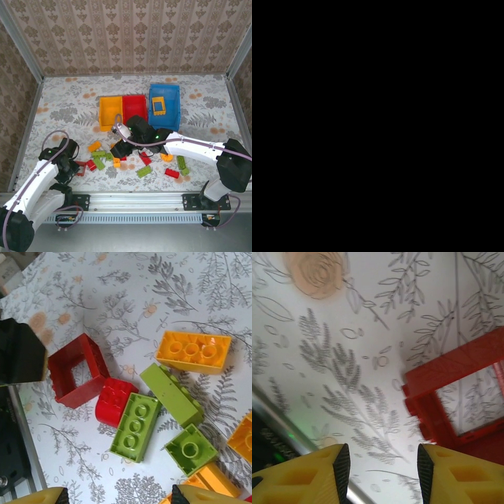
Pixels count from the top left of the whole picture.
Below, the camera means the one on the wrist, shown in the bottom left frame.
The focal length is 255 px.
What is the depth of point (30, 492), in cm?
29.7
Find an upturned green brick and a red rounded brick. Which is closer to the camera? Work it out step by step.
Upturned green brick: pixel (191, 449), depth ~ 21.5 cm
Red rounded brick: pixel (115, 401), depth ~ 26.0 cm
Comparison: 21.5 < 26.0
Answer: upturned green brick
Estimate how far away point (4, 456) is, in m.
0.318
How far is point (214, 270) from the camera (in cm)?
27.6
